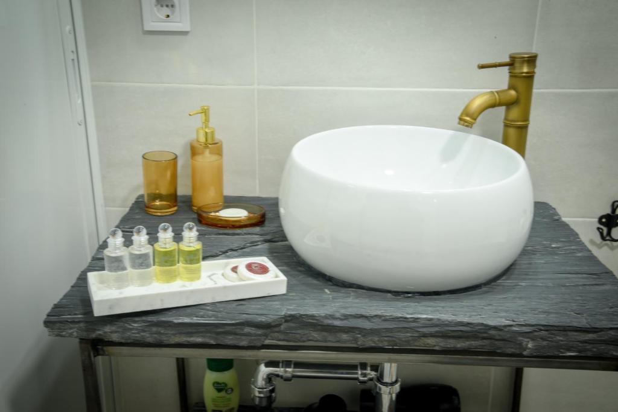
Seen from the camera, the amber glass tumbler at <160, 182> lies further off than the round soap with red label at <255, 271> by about 0.24 m.
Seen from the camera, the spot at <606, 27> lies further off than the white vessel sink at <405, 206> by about 0.31 m.
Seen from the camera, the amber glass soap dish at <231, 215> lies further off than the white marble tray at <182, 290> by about 0.27 m.
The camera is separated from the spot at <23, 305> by 1.49 m.
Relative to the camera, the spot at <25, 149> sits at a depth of 1.49 m.
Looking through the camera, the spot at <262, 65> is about 1.66 m away.
